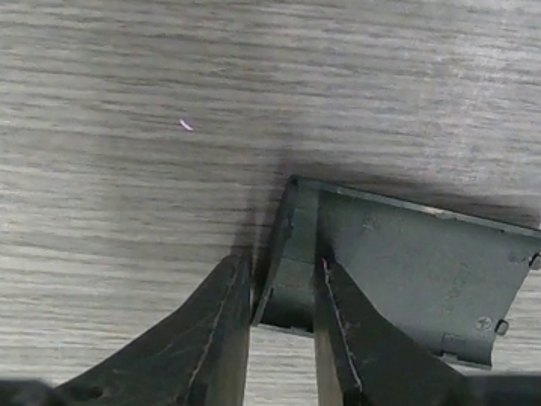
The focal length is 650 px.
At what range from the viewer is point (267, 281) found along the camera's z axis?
0.152 meters

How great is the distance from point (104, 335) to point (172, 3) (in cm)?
8.2

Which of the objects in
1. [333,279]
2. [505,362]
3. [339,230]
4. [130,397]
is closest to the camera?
[130,397]

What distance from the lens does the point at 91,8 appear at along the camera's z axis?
125 mm

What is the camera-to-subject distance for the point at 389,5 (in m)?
0.125

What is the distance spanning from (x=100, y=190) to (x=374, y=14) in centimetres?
6.8

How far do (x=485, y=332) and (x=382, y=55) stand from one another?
0.077 meters

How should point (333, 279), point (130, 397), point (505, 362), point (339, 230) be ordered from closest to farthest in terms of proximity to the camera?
point (130, 397), point (333, 279), point (339, 230), point (505, 362)

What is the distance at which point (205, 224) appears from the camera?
14.7 cm

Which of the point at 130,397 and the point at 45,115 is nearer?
the point at 130,397

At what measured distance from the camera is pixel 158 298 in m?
0.156

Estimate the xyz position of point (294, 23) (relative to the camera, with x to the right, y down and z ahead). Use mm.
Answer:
(5, -35, 127)

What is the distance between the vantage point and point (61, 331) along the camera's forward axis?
0.522 ft

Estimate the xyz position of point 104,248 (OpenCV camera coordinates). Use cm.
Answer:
(-3.7, 1.0, 14.9)

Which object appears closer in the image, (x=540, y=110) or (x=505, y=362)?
(x=540, y=110)

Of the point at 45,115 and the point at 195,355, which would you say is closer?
the point at 195,355

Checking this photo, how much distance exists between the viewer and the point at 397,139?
0.138 meters

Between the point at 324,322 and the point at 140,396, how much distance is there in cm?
5.6

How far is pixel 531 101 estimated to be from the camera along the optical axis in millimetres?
135

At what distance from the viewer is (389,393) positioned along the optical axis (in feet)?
0.235

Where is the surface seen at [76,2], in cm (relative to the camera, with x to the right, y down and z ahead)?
(-3.7, -3.8, 12.4)

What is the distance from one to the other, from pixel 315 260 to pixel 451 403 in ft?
0.360

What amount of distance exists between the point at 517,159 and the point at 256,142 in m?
0.057
